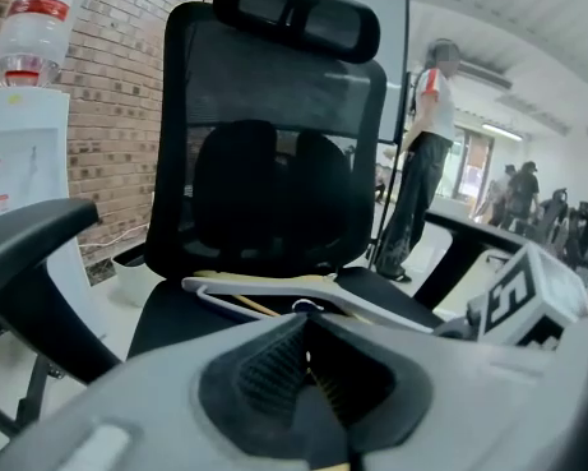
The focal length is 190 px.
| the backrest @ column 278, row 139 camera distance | 0.325 meters |
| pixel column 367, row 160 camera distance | 0.409 meters |
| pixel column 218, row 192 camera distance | 0.312 meters |
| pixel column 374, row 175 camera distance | 0.427 meters |
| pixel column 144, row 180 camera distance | 0.880 meters |
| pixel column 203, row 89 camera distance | 0.252 meters |
